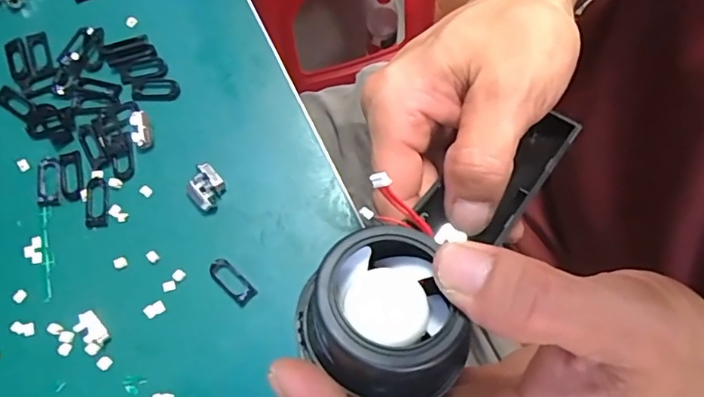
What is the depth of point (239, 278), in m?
0.274
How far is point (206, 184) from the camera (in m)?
0.283
